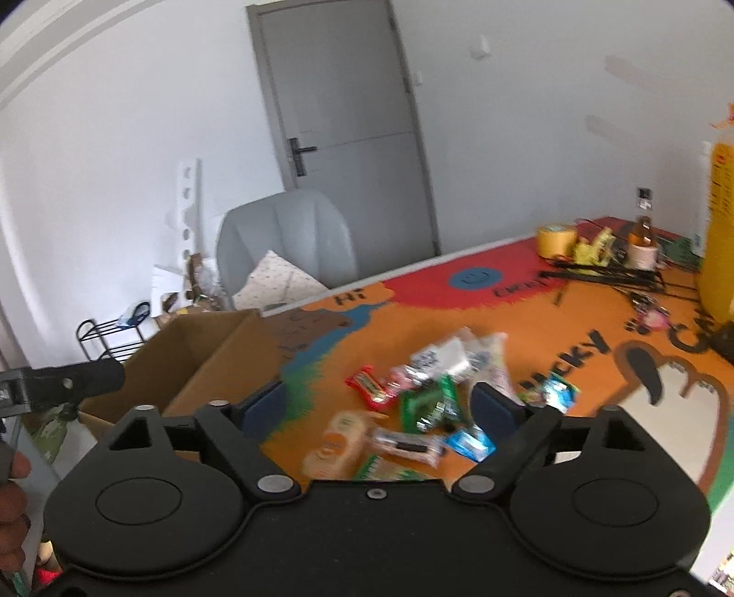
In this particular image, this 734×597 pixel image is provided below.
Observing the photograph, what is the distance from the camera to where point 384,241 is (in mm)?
2130

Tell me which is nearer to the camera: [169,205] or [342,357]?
[342,357]

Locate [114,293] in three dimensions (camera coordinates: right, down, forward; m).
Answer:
(-1.690, -0.067, 1.729)

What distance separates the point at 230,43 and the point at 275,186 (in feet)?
3.121

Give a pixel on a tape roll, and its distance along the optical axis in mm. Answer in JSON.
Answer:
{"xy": [556, 239], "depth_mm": 554}

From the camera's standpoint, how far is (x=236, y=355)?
0.317 meters

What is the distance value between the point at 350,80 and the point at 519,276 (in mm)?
1743

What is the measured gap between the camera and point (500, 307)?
18.25 inches

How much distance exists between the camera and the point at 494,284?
533 mm

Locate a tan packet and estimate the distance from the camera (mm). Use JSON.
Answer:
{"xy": [337, 443], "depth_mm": 277}

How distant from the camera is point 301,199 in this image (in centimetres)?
114.6

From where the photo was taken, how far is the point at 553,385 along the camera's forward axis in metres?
0.272

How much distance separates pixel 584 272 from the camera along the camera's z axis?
0.487 m

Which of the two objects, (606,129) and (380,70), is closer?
(606,129)

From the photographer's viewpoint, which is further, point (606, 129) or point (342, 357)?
point (606, 129)

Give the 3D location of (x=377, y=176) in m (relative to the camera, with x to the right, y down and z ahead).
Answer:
(0.002, -0.759, 1.958)

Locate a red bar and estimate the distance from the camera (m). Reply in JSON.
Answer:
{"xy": [369, 383], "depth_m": 0.351}

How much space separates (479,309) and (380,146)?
5.587ft

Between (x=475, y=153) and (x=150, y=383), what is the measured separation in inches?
59.75

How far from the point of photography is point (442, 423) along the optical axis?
29.4 centimetres

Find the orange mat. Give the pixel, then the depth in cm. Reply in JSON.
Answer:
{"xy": [573, 317], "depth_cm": 40.2}
